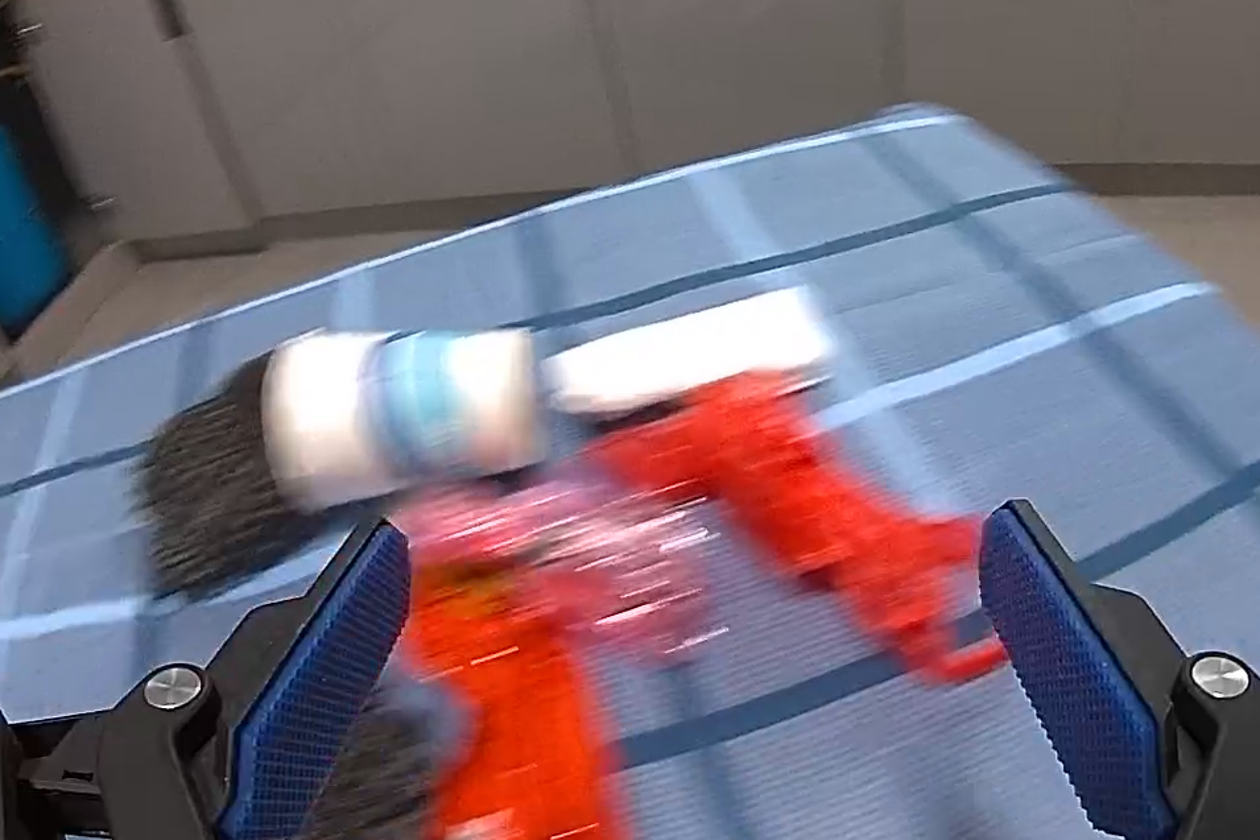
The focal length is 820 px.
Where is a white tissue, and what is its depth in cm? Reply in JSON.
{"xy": [697, 344], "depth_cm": 33.6}
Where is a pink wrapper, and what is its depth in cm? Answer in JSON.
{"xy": [564, 543], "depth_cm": 25.1}
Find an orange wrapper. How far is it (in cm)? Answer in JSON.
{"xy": [538, 794], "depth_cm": 19.6}
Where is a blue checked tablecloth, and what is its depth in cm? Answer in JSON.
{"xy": [1028, 305], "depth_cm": 35.0}
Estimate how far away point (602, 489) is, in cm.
28.1
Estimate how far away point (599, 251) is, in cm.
42.9
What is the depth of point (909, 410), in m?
0.314
